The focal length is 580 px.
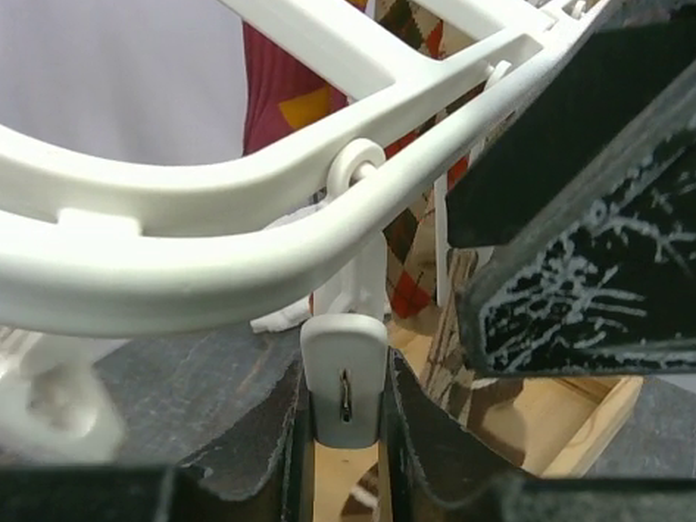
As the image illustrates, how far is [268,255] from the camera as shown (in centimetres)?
7.1

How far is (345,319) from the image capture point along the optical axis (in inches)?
4.13

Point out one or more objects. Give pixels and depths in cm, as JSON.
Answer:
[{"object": "small white clip", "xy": [346, 378], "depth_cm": 11.0}]

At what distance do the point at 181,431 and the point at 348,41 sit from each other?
0.529 m

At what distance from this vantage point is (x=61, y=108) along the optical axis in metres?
0.572

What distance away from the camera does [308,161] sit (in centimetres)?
8.8

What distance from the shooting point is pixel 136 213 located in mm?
69

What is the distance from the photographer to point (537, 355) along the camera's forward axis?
7.2cm

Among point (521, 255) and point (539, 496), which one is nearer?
point (539, 496)

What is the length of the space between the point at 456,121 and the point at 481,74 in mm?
30

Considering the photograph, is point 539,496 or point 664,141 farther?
point 664,141

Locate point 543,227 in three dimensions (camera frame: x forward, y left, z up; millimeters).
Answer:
(67, -23, 4)

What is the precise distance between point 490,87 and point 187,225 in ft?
0.286

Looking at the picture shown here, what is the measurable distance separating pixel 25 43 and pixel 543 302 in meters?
0.597

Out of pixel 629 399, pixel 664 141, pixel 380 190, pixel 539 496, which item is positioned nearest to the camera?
pixel 539 496

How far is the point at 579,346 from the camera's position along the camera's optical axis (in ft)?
0.230

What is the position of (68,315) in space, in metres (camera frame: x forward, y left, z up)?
(0.061, 0.030, -0.006)

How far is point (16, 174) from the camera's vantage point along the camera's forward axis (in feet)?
0.210
